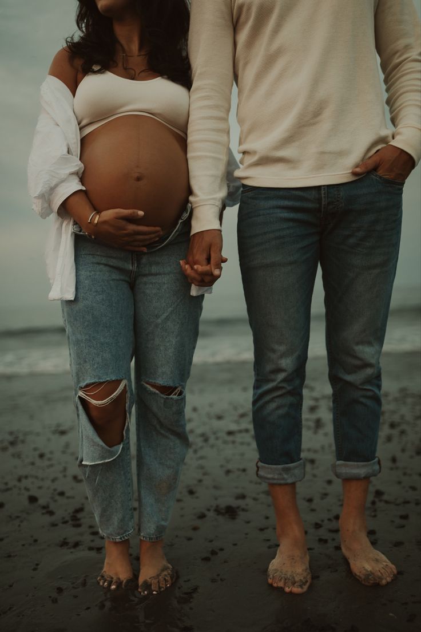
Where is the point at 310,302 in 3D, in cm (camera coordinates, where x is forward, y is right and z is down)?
(207, 37, -5)

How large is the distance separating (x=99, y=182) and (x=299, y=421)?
109 cm

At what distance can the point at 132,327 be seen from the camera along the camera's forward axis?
1.98 metres

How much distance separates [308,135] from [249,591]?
157 centimetres

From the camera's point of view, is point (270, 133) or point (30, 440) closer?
point (270, 133)

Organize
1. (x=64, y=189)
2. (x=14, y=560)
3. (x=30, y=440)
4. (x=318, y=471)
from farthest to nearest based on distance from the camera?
(x=30, y=440)
(x=318, y=471)
(x=14, y=560)
(x=64, y=189)

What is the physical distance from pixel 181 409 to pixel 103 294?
1.62 feet

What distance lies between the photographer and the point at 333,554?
2.20m

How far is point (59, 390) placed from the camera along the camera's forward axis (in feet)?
20.1

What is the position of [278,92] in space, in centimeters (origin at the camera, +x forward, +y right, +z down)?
(192, 23, -75)

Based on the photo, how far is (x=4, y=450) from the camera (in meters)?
3.71

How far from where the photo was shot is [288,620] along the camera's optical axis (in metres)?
1.77

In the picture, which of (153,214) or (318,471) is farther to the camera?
(318,471)

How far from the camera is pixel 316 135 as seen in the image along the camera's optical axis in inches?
74.2

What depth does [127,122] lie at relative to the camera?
6.25 ft

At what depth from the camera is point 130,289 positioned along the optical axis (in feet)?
6.50

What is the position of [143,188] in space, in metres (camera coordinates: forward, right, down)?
(1.87, -0.22, -0.42)

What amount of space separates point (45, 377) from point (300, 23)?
20.6 ft

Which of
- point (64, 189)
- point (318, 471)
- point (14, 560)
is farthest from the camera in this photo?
point (318, 471)

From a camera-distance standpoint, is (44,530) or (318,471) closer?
(44,530)

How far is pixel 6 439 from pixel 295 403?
268 cm

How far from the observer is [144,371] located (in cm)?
201

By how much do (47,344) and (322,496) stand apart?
1034cm
